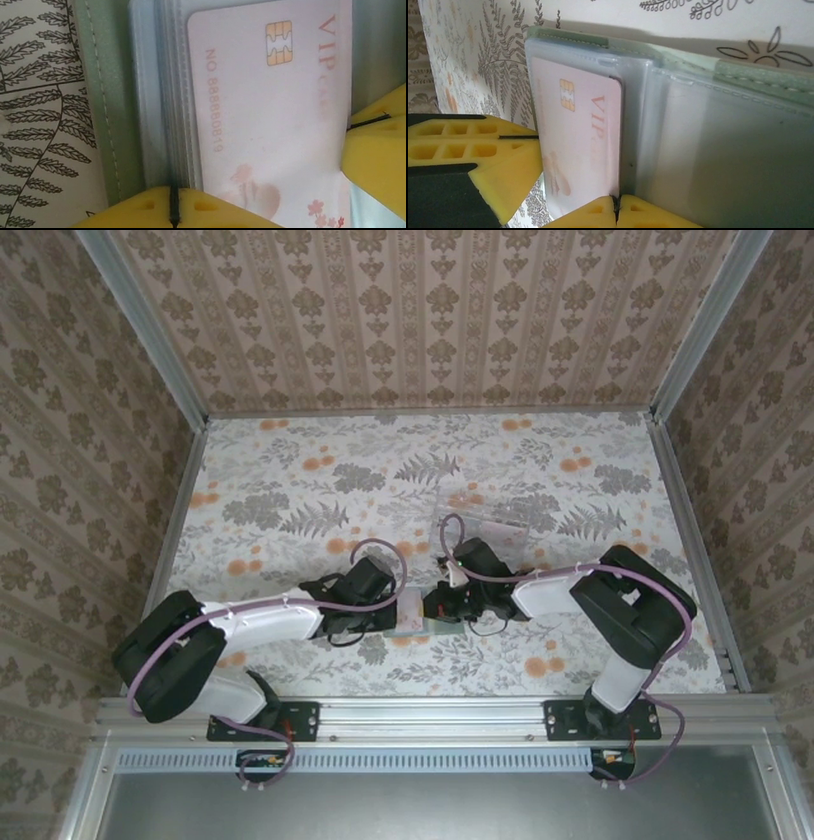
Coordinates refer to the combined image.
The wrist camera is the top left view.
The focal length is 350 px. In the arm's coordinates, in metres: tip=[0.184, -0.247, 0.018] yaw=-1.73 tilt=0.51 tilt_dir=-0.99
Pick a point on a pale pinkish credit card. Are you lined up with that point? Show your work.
Pale pinkish credit card: at (271, 96)
Going straight down, the gripper lands at: (164, 194)
Error right in the image ≈ 0.027 m
Error up in the image ≈ 0.029 m
Image right, in the arm's axes = (cos(yaw), sin(yaw)) = (cos(-1.73), sin(-1.73)) = (-0.159, -0.987)
Image up, in the arm's axes = (-sin(yaw), cos(yaw)) = (0.987, -0.159)
Move = error right × image right + error up × image up = 0.027 × (-0.159, -0.987) + 0.029 × (0.987, -0.159) = (0.024, -0.031) m
Target = tip + move = (0.184, -0.247) + (0.024, -0.031) = (0.208, -0.278) m
Length of the move = √(0.024² + (-0.031)²) = 0.039 m
Lined up (within 0.02 m)? 0.039 ≥ 0.02, so no
